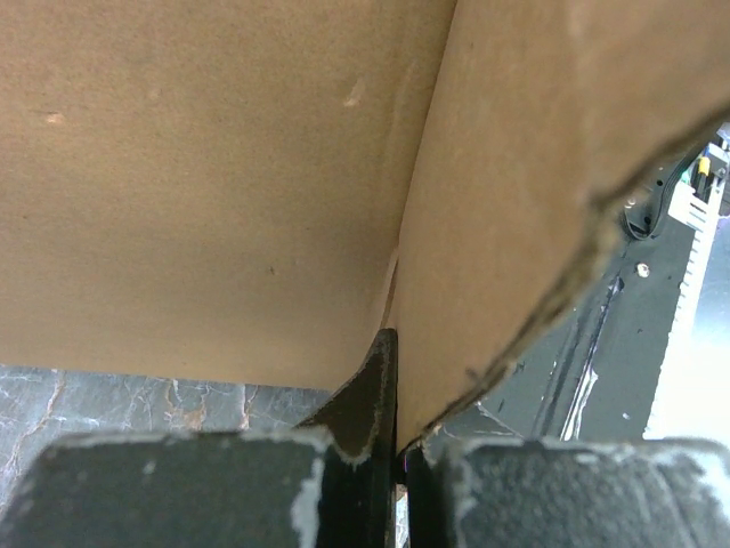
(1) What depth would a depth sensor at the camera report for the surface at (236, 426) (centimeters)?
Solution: 28.0 cm.
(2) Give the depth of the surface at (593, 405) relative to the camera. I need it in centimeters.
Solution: 31.1 cm.
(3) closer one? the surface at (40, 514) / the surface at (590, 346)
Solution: The surface at (40, 514).
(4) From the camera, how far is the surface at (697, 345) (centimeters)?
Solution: 33.9 cm.
